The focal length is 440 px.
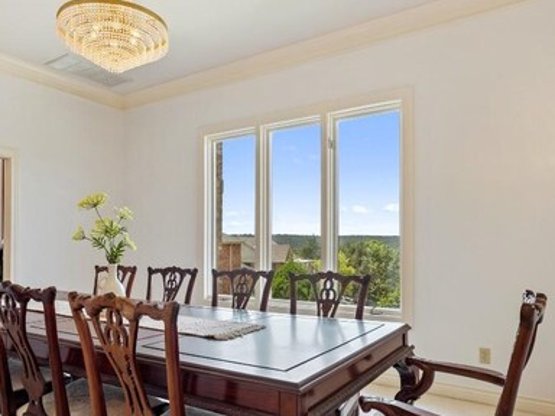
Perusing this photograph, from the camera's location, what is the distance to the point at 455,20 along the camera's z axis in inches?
137

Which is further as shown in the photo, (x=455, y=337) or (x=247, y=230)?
(x=247, y=230)

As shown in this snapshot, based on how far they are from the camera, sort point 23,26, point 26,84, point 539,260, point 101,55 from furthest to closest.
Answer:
point 26,84 > point 23,26 > point 539,260 > point 101,55

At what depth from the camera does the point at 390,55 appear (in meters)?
3.73

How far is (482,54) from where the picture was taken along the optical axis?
338 centimetres

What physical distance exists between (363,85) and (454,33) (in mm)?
749

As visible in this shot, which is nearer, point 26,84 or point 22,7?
point 22,7

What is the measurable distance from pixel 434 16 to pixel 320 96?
1057 millimetres

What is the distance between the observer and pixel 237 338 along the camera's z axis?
1.86 metres

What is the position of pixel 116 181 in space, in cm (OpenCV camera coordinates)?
(-194, -31, 522)

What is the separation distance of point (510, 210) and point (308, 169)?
1707 mm

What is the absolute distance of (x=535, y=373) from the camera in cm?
301

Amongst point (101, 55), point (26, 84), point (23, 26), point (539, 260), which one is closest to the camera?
point (101, 55)

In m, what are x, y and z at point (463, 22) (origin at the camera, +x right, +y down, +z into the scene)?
(1.37, -1.36, 3.46)

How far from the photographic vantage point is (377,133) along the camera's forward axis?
387 cm

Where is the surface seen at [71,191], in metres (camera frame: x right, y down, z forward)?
(-2.28, -0.18, 4.76)

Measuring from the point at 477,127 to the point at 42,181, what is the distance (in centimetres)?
408

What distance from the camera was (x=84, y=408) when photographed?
5.78 feet

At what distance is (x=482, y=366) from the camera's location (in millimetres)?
3172

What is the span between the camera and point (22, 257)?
13.9ft

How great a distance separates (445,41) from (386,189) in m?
1.19

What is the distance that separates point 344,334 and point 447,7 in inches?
107
